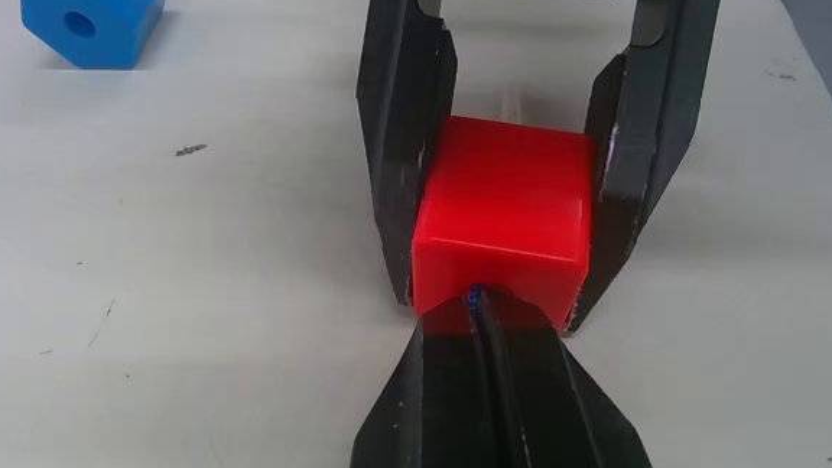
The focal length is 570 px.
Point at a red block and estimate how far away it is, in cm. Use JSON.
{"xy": [504, 205], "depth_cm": 9.8}
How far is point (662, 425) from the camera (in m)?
0.105
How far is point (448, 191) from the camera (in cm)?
10.1
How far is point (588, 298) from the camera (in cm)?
10.6
